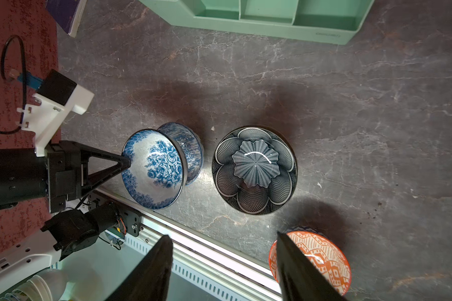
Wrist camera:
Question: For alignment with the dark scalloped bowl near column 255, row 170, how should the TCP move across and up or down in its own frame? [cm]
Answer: right 5.2 cm, down 6.3 cm

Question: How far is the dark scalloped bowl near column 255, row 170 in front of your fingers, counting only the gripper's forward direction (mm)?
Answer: 165 mm

